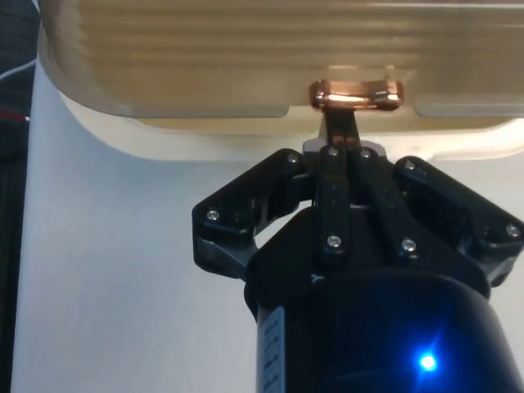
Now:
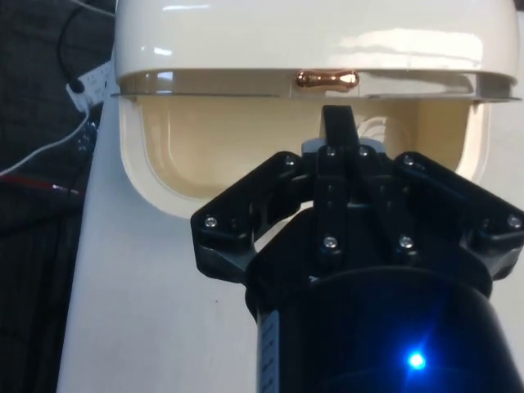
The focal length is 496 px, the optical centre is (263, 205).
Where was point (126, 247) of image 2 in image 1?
[86, 196]
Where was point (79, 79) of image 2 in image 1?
out of view
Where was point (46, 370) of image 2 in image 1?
hidden
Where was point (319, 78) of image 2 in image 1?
out of view
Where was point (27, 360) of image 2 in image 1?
[9, 308]
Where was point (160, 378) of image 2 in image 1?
[138, 355]
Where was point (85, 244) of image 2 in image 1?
[33, 192]
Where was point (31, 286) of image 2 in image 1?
[7, 230]
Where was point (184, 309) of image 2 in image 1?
[164, 273]
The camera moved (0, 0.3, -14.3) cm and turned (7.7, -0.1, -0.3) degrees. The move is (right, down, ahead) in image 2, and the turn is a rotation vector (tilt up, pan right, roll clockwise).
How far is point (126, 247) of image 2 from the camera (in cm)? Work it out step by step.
Match in image 1: (86, 196)
Lens distortion: small
Without the rotation = (86, 196) rotated by (-7.7, 0.1, 0.3) degrees = (86, 262)
Disparity in x = 86 − 126 = -40 px
Pixels from centre = 86 − 263 = -177 px
Depth = (focal length × move right − pixels from centre × move ahead) ÷ disparity = (496 × 0 − (-177) × (-14.3)) ÷ (-40) = (0 − 2531.1) ÷ (-40) = -2531.1 ÷ (-40) = 63.3 cm
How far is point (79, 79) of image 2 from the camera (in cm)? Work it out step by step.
Match in image 1: out of view, so can't triangulate
Depth by eye ≈ 135.9 cm
